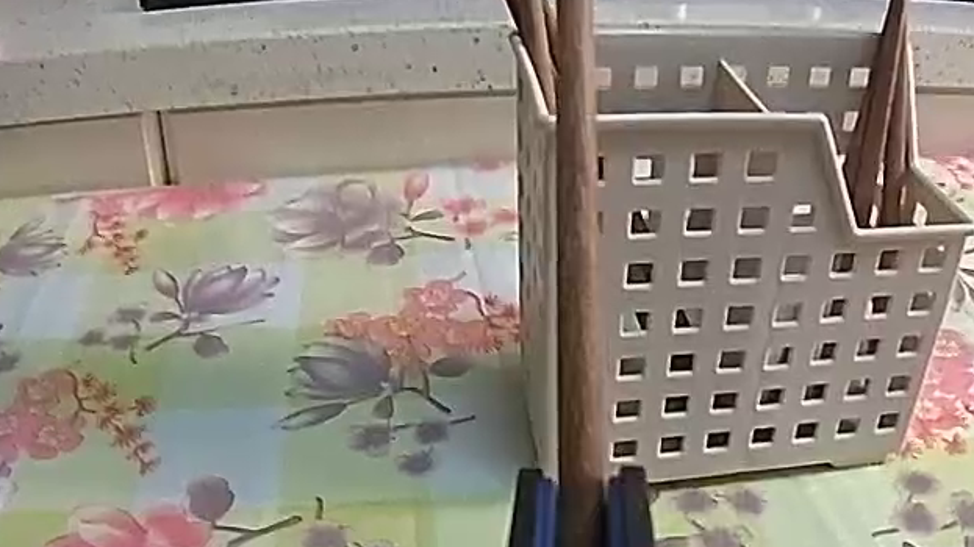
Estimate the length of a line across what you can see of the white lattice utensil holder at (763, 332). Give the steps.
Actual size ≈ 16.0 cm
Edge pixels: (783, 35), (783, 468)
Apparent size = 468 - 35 = 433 px
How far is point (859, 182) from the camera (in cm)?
34.0
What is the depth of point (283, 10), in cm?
53.4
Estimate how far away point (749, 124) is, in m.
0.27
